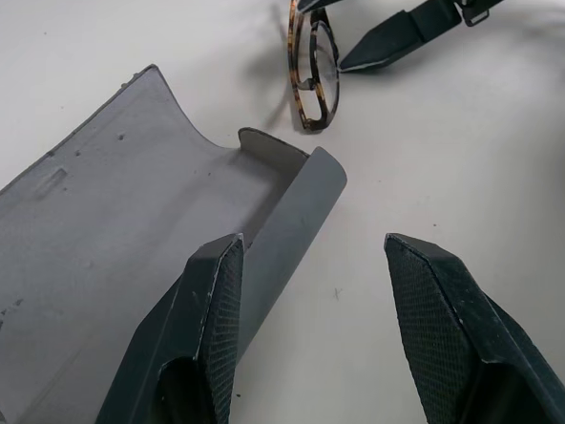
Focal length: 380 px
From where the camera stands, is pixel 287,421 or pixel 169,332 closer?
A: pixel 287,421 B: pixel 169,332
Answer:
B
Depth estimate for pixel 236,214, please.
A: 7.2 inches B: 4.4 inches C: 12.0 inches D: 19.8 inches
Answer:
A
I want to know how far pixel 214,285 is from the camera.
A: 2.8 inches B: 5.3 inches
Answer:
A
